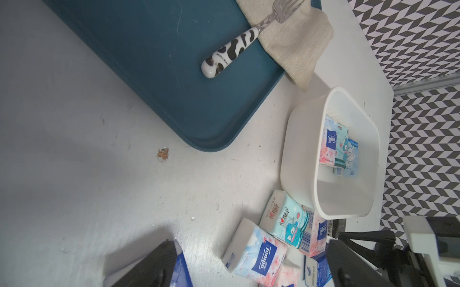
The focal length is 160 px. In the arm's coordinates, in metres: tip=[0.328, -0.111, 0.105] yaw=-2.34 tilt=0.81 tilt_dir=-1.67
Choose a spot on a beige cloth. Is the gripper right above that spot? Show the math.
Beige cloth: pixel (294, 41)
Spot straight below the gripper: (186, 204)
Offset right in the picture ≈ 0.137 m
Offset up in the picture ≈ 0.189 m
Picture right, in the arm's axes = (cos(yaw), sin(yaw)) = (cos(-2.34), sin(-2.34)) = (-0.696, -0.718)
Picture up, in the arm's axes = (-sin(yaw), cos(yaw)) = (0.718, -0.696)
Move = offset right · picture right + offset up · picture up = 0.137 · (-0.696, -0.718) + 0.189 · (0.718, -0.696) = (0.040, -0.230) m
New position = tip + move = (0.328, -0.111) + (0.040, -0.230) = (0.368, -0.341) m
Length of the move = √(0.040² + (-0.230)²) = 0.233 m
Lined up (within 0.02 m)? 0.233 ≥ 0.02, so no
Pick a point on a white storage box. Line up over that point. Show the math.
White storage box: pixel (304, 186)
Spot straight below the gripper: (186, 204)
Offset right in the picture ≈ 0.132 m
Offset up in the picture ≈ 0.007 m
Picture right, in the arm's axes = (cos(yaw), sin(yaw)) = (cos(-2.34), sin(-2.34)) = (-0.696, -0.718)
Picture up, in the arm's axes = (-sin(yaw), cos(yaw)) = (0.718, -0.696)
Move = offset right · picture right + offset up · picture up = 0.132 · (-0.696, -0.718) + 0.007 · (0.718, -0.696) = (-0.087, -0.100) m
New position = tip + move = (0.328, -0.111) + (-0.087, -0.100) = (0.241, -0.211) m
Length of the move = √((-0.087)² + (-0.100)²) = 0.133 m
Lined up to begin with (within 0.02 m)? 0.133 ≥ 0.02, so no
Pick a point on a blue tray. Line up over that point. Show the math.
Blue tray: pixel (154, 39)
Spot straight below the gripper: (186, 204)
Offset right in the picture ≈ -0.030 m
Offset up in the picture ≈ 0.138 m
Picture right, in the arm's axes = (cos(yaw), sin(yaw)) = (cos(-2.34), sin(-2.34)) = (-0.696, -0.718)
Picture up, in the arm's axes = (-sin(yaw), cos(yaw)) = (0.718, -0.696)
Move = offset right · picture right + offset up · picture up = -0.030 · (-0.696, -0.718) + 0.138 · (0.718, -0.696) = (0.120, -0.075) m
New position = tip + move = (0.328, -0.111) + (0.120, -0.075) = (0.448, -0.186) m
Length of the move = √(0.120² + (-0.075)²) = 0.142 m
Lined up to begin with (within 0.02 m)? 0.142 ≥ 0.02, so no
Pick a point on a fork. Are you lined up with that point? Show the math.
Fork: pixel (219, 60)
Spot straight below the gripper: (186, 204)
Offset right in the picture ≈ 0.024 m
Offset up in the picture ≈ 0.133 m
Picture right, in the arm's axes = (cos(yaw), sin(yaw)) = (cos(-2.34), sin(-2.34)) = (-0.696, -0.718)
Picture up, in the arm's axes = (-sin(yaw), cos(yaw)) = (0.718, -0.696)
Move = offset right · picture right + offset up · picture up = 0.024 · (-0.696, -0.718) + 0.133 · (0.718, -0.696) = (0.079, -0.110) m
New position = tip + move = (0.328, -0.111) + (0.079, -0.110) = (0.407, -0.221) m
Length of the move = √(0.079² + (-0.110)²) = 0.135 m
Lined up (within 0.02 m)? 0.135 ≥ 0.02, so no
